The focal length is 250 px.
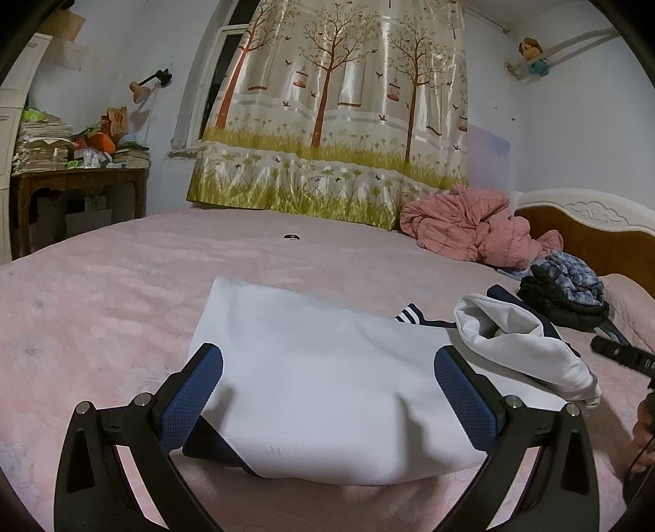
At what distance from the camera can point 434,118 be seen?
112.9cm

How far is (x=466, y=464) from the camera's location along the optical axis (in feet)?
0.34

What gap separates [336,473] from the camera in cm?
10.3

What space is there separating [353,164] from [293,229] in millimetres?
584

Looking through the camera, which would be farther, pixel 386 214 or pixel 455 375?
pixel 386 214

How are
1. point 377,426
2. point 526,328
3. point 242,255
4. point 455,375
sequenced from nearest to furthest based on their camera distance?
point 455,375 < point 377,426 < point 526,328 < point 242,255

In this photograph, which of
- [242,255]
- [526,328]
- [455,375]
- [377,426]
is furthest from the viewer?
[242,255]

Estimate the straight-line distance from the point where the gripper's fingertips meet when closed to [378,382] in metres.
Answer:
0.06

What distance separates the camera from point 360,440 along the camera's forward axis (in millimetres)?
115

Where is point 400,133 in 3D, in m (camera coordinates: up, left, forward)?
(0.736, -0.397, 1.131)

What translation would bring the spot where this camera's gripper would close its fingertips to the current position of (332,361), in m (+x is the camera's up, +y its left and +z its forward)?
(-0.028, -0.005, 0.042)

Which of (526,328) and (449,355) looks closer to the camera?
(449,355)

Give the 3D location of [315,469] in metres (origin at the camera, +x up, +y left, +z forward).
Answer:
(-0.103, 0.005, 0.103)

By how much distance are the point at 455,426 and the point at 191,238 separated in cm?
65.1

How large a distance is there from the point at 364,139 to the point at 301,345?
1.22 metres

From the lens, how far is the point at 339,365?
17.0 cm

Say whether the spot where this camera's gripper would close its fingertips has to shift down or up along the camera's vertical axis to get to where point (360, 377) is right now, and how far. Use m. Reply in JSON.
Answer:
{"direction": "down", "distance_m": 0.036}

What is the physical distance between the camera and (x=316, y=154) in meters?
1.20

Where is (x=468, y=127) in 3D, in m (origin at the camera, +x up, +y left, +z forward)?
(0.908, -0.888, 1.179)

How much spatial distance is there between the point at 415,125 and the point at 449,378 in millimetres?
1414

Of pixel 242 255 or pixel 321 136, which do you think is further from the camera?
pixel 321 136

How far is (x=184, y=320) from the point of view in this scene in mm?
244

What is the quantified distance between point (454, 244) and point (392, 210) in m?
0.38

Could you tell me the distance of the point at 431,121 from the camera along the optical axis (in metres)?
1.14

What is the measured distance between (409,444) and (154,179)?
1599mm

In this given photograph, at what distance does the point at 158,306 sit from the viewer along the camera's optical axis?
0.25 metres

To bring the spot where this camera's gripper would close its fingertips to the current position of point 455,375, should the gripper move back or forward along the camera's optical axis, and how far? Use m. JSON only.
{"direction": "back", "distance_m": 0.044}
